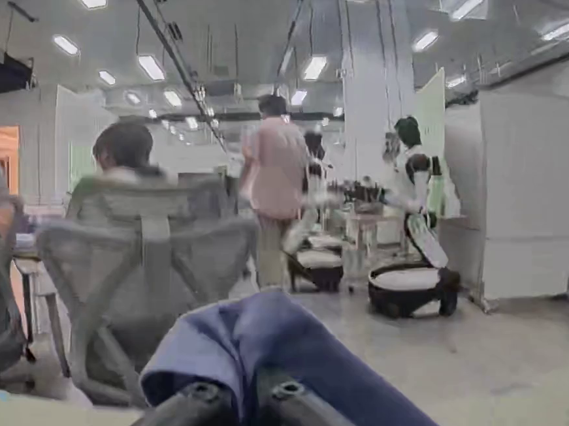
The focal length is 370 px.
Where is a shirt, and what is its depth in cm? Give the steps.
Position in the image: (276, 151)
Edge pixels: (276, 116), (276, 218)
Apparent size = 218 - 116 = 102 px
Physical size ≈ 75.5 cm
Depth = focal length × physical size / apparent size = 370 × 75.5 / 102 = 273.9 cm
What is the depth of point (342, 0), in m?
5.362
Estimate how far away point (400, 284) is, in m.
2.517
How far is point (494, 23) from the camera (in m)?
5.606
